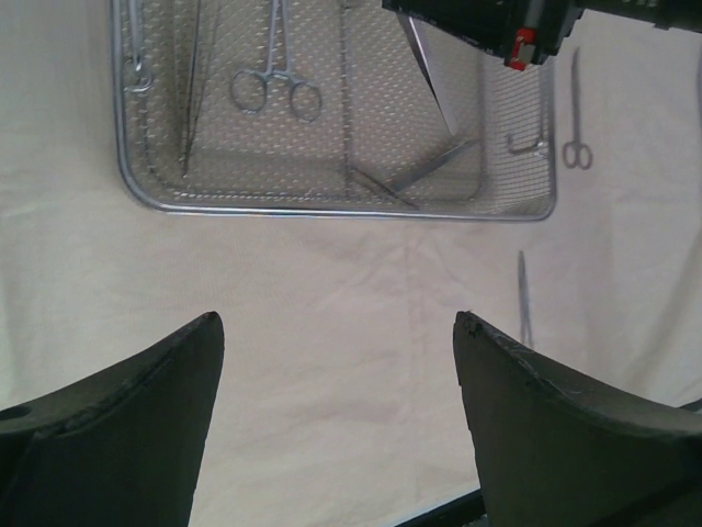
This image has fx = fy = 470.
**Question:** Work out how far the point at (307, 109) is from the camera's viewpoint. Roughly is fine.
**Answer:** roughly 14 in

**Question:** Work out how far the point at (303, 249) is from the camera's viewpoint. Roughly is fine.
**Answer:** roughly 14 in

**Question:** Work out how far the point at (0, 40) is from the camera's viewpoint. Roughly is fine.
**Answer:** roughly 10 in

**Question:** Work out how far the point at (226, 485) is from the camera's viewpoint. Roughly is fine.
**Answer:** roughly 13 in

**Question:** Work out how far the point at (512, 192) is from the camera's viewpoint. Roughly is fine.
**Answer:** roughly 18 in

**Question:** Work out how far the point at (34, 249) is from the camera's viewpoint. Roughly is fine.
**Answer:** roughly 11 in

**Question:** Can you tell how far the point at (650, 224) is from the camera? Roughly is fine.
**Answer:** roughly 24 in

